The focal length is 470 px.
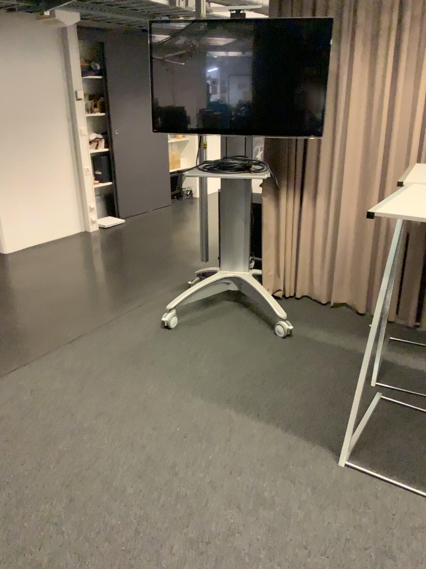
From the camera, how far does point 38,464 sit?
2025mm

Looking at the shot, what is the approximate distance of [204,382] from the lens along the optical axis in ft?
8.49

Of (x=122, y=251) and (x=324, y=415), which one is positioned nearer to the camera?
(x=324, y=415)

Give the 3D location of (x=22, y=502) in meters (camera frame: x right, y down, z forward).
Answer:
(-0.74, 0.87, 1.84)

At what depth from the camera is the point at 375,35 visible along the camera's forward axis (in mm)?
2818

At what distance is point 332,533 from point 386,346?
4.84ft

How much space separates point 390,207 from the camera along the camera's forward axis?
5.19 feet

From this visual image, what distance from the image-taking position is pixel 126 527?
5.68 feet

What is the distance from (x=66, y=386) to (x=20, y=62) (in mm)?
3528

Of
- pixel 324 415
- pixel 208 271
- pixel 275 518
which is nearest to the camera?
pixel 275 518

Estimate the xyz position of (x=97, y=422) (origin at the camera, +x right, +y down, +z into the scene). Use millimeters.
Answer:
(-552, 694, 2281)

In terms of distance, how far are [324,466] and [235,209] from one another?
1.85 metres

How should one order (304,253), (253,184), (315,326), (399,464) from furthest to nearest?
(304,253)
(315,326)
(253,184)
(399,464)

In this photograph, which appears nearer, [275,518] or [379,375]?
[275,518]

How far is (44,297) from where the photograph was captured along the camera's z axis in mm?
3699

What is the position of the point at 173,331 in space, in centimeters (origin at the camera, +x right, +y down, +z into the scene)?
(-26, 35, 313)

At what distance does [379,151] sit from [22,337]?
2.58 meters

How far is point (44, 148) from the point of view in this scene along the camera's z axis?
16.4 ft

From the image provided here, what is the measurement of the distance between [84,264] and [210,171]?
1.98 meters

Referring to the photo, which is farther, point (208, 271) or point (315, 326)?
point (208, 271)

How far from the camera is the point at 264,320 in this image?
3.31m

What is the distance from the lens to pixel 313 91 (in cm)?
285

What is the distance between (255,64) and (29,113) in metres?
2.89
